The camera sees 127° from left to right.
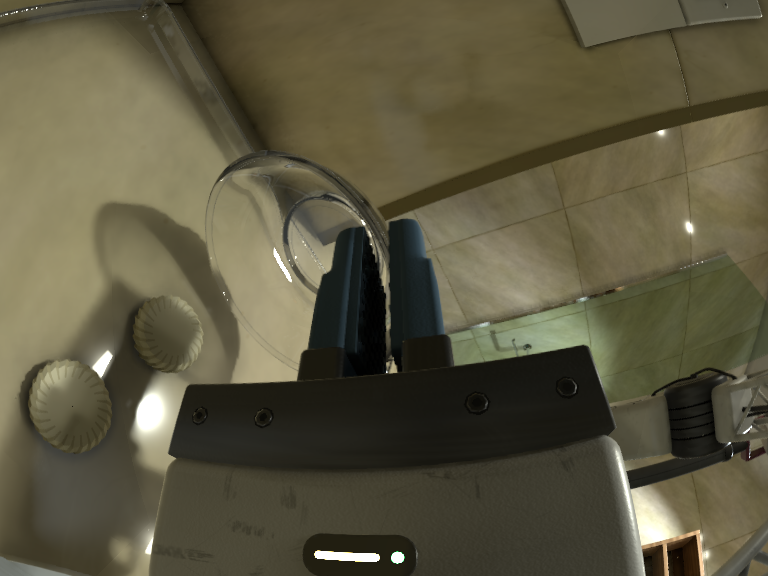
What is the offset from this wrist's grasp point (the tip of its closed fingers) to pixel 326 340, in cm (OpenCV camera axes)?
(-1.6, 2.3, -4.6)

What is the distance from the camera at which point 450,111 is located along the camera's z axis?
215mm

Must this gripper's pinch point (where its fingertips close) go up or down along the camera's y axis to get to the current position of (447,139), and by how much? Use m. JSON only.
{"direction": "up", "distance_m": 0.095}

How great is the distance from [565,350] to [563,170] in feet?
4.47

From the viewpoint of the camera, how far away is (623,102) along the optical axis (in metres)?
0.17

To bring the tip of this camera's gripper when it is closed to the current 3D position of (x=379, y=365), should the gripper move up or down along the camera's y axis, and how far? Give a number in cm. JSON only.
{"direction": "down", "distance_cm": 3.4}

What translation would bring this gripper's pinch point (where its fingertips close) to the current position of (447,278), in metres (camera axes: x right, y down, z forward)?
(0.294, -0.034, 1.460)

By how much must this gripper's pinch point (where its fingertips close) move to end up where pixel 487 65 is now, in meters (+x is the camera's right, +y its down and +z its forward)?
(0.067, -0.137, 0.058)

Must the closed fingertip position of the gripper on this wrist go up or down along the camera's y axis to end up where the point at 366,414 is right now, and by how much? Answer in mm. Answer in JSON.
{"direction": "down", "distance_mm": 34}

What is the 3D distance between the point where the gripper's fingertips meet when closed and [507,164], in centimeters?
15.2

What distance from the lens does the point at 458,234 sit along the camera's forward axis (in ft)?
4.74

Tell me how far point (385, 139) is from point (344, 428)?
8.74 inches

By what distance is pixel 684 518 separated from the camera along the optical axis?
1138mm

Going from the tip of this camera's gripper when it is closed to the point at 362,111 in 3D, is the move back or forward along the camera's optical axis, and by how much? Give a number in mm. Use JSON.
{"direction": "forward", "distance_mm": 97}

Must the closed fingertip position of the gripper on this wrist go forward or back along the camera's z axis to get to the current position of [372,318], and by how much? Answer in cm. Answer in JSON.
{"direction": "back", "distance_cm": 2.2}

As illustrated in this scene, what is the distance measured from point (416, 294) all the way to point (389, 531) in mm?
58

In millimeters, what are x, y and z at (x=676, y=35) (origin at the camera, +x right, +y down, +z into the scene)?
(201, -173, 130)

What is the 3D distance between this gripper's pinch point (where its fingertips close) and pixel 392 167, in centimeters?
14.4

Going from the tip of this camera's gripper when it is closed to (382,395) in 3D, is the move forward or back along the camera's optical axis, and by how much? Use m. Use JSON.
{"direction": "back", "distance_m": 0.066}

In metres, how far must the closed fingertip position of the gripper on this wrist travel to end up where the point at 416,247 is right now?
0.03
